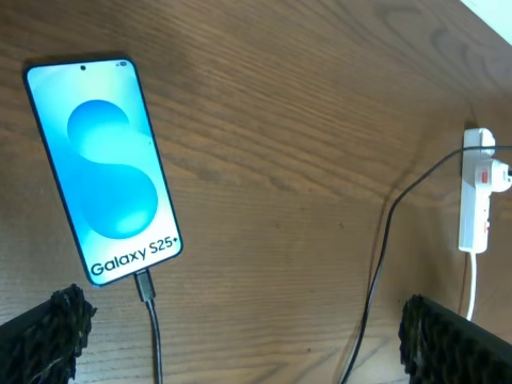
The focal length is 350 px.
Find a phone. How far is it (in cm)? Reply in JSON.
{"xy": [86, 99], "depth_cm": 23.8}
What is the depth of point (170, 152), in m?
0.284
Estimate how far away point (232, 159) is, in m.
0.319
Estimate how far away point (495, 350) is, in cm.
6.7
